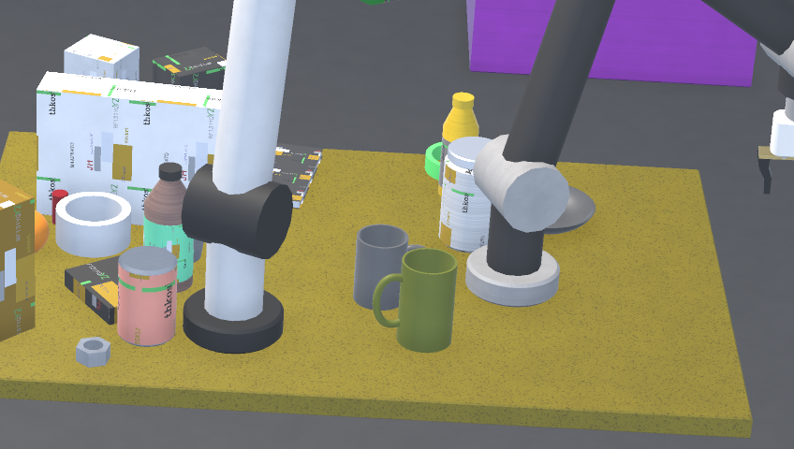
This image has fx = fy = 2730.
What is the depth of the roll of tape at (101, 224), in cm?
365.2
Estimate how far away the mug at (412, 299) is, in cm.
348.7
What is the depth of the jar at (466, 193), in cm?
372.7
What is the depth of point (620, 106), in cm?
596.1
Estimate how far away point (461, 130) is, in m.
3.818
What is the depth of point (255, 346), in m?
3.451
